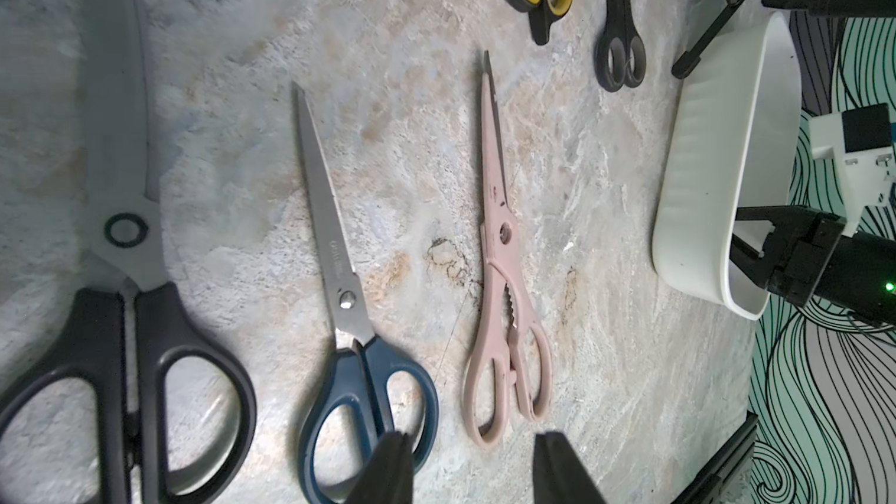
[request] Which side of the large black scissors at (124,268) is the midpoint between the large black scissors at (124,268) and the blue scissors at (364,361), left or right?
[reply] right
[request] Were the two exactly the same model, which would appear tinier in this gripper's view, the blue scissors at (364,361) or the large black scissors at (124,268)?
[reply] the blue scissors
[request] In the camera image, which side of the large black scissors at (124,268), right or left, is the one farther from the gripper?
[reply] left
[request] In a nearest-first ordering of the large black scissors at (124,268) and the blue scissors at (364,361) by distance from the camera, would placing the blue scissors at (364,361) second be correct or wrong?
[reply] correct
